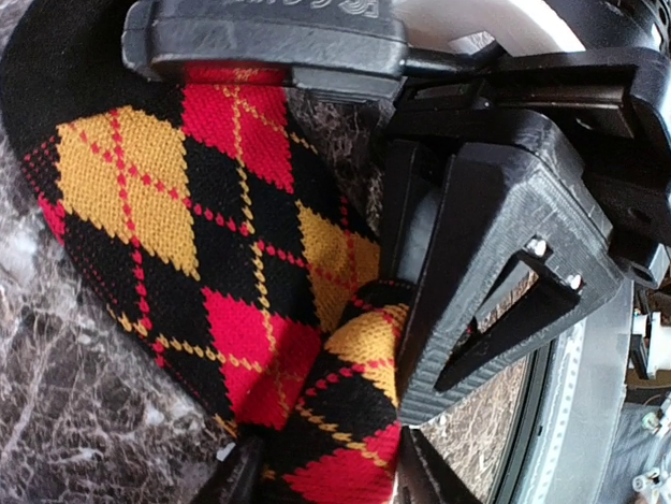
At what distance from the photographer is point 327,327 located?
11.0cm

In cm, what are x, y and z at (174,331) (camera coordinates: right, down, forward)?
(-3.9, 1.9, 8.3)

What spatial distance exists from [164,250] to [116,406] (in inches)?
1.62

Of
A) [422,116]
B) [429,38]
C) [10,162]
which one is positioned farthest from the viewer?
[422,116]

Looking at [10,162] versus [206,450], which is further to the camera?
[206,450]

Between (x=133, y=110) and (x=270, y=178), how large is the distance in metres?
0.042

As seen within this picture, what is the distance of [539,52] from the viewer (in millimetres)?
69

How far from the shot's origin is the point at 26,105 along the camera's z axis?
61 mm

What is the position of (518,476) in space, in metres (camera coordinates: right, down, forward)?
(0.127, 0.154, 0.201)

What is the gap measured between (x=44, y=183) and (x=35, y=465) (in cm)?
6.9

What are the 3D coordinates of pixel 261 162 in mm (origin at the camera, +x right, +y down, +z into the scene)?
(-21, -25, 100)

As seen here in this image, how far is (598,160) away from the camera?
0.067 meters

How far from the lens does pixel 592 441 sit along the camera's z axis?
0.336 m

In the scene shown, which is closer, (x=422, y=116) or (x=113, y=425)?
(x=113, y=425)

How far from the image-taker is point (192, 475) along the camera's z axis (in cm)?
8.3

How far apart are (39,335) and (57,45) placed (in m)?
0.072

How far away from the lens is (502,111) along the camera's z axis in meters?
0.075

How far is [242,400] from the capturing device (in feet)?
0.301

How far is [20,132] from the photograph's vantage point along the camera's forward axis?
2.41 inches

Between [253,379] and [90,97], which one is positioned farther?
[253,379]

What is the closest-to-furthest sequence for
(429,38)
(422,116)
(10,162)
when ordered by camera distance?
(10,162)
(429,38)
(422,116)

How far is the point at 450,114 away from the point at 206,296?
0.080 metres

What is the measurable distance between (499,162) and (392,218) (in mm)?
42
